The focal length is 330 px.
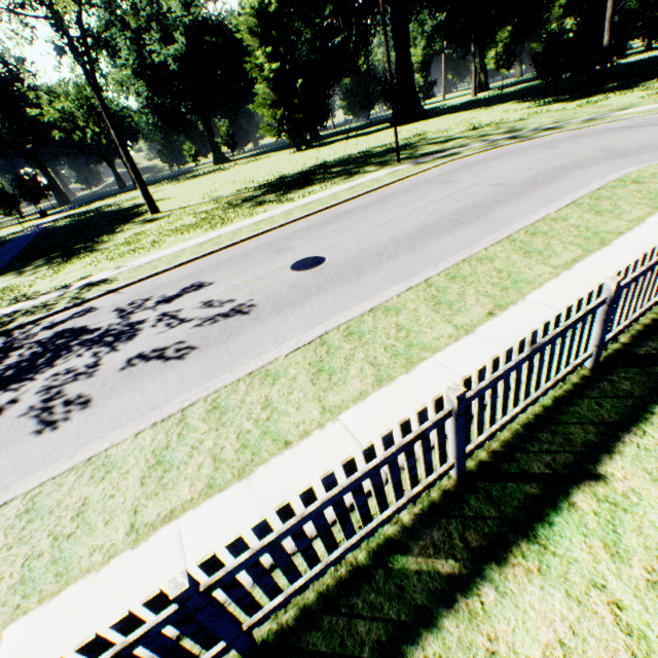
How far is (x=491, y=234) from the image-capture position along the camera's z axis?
8648mm

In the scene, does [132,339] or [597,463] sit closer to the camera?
[597,463]

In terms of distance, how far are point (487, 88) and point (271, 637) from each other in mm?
85384

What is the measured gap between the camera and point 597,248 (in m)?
6.66

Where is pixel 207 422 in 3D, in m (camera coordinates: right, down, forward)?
(-1.88, 1.43, 5.07)

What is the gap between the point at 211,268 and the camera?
1172 cm

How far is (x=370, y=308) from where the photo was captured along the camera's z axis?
265 inches

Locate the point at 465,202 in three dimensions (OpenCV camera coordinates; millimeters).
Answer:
(4707, -4387, 11367)

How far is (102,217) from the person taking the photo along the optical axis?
35219 millimetres

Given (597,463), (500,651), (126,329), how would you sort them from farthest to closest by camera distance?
(126,329) → (597,463) → (500,651)

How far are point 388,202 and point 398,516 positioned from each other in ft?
41.7

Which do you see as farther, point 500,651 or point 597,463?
point 597,463

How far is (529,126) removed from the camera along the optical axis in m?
20.2

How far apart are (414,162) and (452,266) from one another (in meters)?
14.5

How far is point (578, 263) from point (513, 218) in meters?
3.42

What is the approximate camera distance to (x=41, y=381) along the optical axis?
299 inches

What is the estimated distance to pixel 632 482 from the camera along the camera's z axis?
10.4 feet

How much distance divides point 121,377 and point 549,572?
7.56 meters

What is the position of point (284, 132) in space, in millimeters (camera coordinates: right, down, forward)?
(-6703, -29510, 49312)

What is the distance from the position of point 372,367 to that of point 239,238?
10860mm

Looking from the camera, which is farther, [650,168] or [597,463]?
[650,168]

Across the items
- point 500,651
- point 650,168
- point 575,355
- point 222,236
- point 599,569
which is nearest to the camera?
point 500,651

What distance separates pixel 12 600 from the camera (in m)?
3.48
